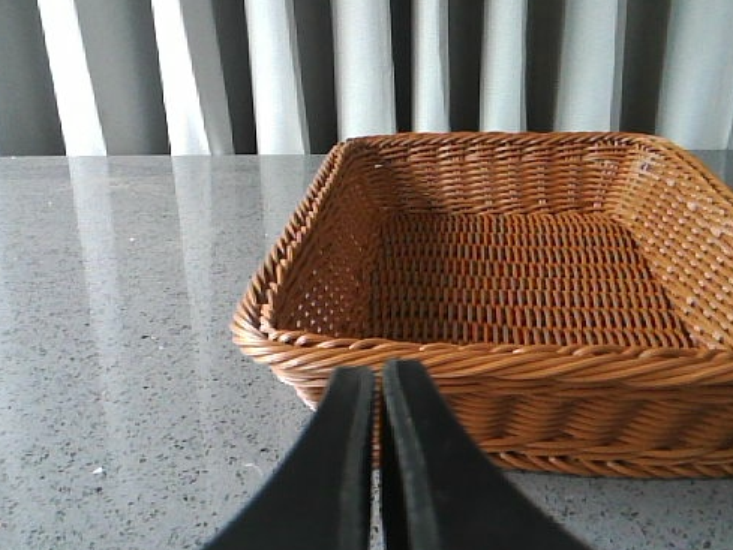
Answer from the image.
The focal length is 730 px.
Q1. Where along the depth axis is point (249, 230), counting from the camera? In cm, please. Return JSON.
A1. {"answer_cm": 57.0}

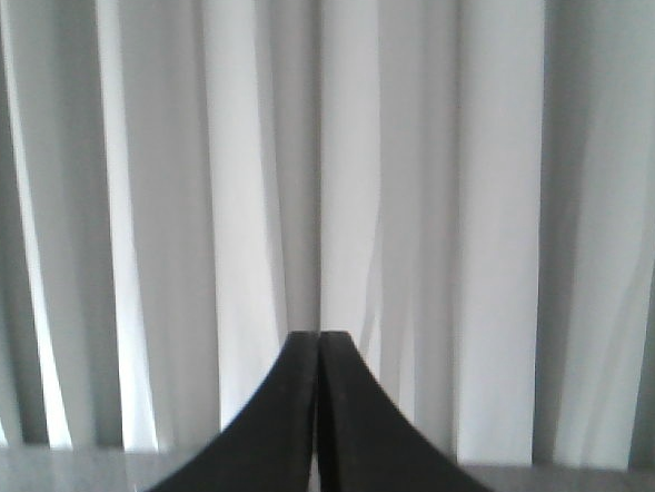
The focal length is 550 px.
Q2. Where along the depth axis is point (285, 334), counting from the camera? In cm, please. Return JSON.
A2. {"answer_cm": 71.7}

